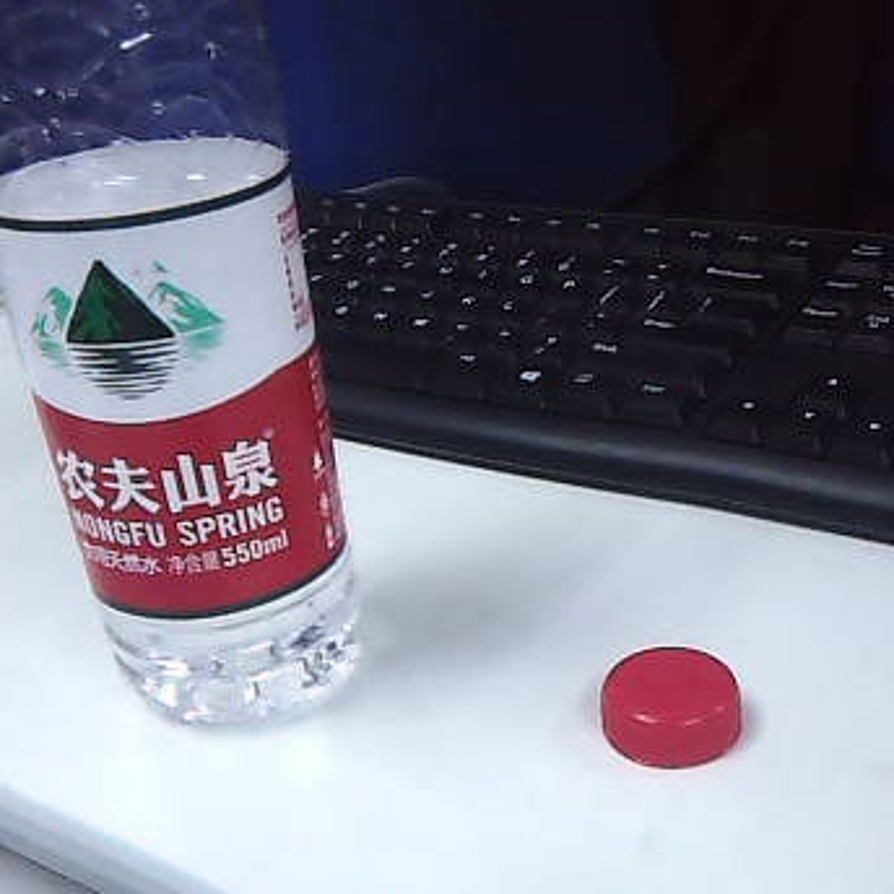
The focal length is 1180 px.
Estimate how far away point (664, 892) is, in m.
0.236
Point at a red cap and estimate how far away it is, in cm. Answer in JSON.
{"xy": [671, 700], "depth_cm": 26.6}
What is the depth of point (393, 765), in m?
0.275
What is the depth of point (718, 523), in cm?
34.8
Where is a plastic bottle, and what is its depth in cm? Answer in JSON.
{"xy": [115, 123], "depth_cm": 21.3}
